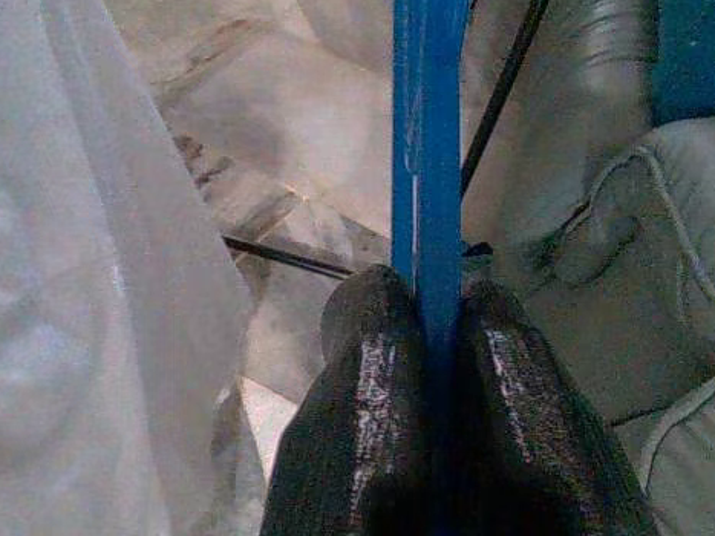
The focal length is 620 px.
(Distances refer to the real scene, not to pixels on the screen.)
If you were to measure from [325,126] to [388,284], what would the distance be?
97.6 centimetres

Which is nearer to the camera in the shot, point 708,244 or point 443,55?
point 443,55

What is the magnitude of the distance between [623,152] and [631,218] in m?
0.058

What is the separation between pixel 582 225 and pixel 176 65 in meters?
0.775

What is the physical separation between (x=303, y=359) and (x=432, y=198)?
2.566 ft

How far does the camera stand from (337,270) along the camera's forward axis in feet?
2.957

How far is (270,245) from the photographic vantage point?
912 millimetres

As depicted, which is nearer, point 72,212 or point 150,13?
point 72,212

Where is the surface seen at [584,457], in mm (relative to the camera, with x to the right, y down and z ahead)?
(22, 19, 60)

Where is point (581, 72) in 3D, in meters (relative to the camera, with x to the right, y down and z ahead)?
(0.219, -0.190, 0.602)

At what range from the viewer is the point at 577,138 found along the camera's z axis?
0.544 meters

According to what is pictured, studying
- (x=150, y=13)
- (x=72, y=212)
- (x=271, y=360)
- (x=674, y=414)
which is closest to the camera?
(x=72, y=212)

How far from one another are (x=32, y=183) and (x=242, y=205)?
2.302 feet

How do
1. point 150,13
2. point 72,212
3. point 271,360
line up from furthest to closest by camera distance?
point 150,13 → point 271,360 → point 72,212

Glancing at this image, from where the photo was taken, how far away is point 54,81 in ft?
0.751

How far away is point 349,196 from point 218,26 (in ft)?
1.297

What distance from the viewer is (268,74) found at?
3.472ft

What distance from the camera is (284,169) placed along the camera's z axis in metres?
0.978

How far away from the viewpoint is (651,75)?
531mm

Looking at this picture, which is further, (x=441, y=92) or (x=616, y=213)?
(x=616, y=213)

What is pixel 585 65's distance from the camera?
0.602 metres

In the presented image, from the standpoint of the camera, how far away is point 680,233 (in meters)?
0.378

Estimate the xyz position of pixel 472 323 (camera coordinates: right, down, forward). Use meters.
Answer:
(0.014, 0.007, 0.075)
